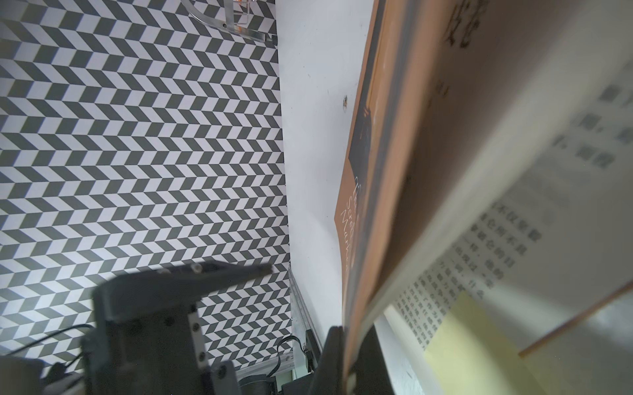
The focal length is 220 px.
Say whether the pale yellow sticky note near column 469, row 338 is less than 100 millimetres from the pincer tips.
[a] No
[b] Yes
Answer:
[b] Yes
